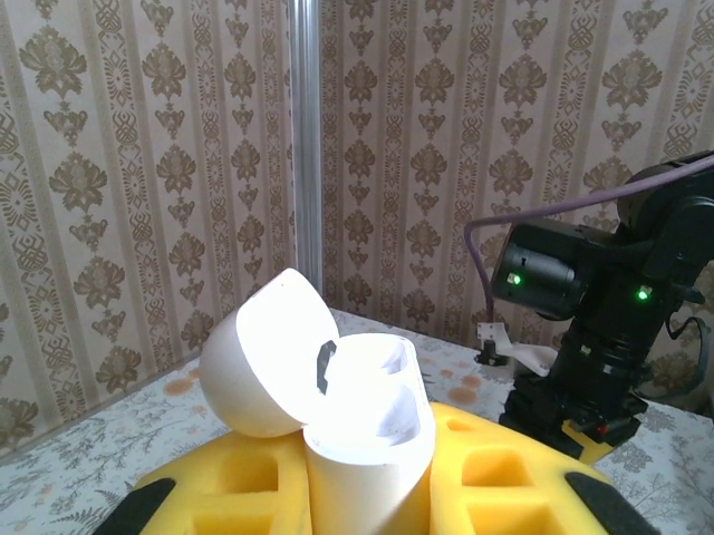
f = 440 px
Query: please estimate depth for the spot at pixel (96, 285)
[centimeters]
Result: I'd say 58.3 cm.
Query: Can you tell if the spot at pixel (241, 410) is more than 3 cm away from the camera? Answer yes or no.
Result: Yes.
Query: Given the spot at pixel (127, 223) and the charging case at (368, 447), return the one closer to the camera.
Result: Looks like the charging case at (368, 447).
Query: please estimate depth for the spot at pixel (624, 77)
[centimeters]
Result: It's roughly 57.9 cm from the lens.
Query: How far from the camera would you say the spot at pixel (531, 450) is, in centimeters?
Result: The spot at pixel (531, 450) sits about 6.8 cm away.
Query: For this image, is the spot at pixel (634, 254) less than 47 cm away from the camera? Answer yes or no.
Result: Yes.
